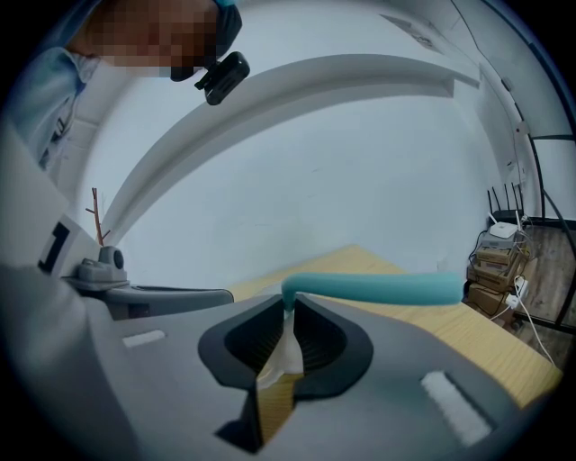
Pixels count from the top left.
- camera-to-point 347,208 distance: 0.484 m
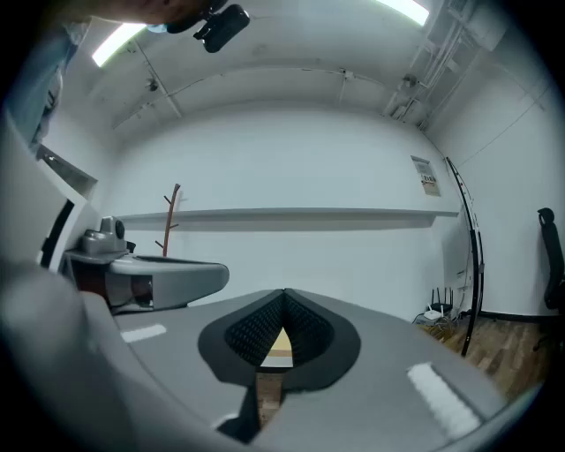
- camera-to-point 210,205 distance: 1.015 m
